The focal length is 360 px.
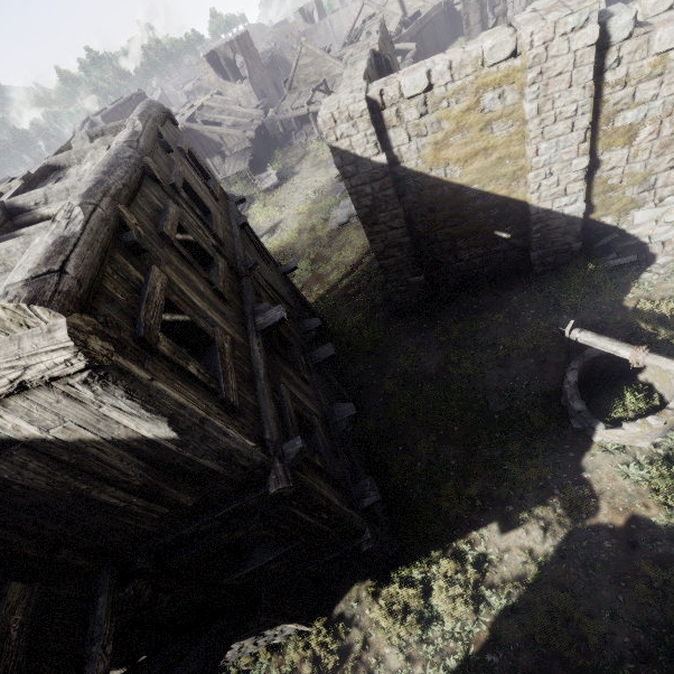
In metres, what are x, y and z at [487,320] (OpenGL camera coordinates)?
(4.92, 0.53, -11.59)

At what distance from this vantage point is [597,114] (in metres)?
8.30

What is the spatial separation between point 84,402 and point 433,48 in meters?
43.5

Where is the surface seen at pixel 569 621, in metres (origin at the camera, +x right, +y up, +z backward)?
(3.76, -4.60, -5.72)

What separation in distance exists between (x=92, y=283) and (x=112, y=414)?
112 cm

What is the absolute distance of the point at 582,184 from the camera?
922 cm

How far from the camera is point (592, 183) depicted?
31.0 feet

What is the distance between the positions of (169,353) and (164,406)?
64 centimetres

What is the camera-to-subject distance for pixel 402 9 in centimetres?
3572

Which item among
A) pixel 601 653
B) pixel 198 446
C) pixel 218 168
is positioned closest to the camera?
pixel 198 446

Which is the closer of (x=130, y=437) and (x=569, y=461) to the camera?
(x=130, y=437)

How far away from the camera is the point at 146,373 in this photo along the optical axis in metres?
3.14

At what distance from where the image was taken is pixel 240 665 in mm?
7710

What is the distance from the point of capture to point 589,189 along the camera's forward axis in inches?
377

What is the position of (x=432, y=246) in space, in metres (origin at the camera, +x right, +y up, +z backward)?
(3.15, 2.96, -11.70)

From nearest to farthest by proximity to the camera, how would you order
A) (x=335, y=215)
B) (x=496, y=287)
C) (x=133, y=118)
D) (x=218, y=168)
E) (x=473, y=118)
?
(x=133, y=118) < (x=473, y=118) < (x=496, y=287) < (x=335, y=215) < (x=218, y=168)

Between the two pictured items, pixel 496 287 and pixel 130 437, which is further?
pixel 496 287

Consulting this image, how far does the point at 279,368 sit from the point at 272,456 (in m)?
2.49

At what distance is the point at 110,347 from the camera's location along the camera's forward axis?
2.93 m

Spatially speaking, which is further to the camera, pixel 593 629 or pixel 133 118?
pixel 133 118

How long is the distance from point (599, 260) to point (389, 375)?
280 inches

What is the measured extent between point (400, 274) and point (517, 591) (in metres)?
9.14

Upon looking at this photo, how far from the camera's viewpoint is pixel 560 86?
7726mm
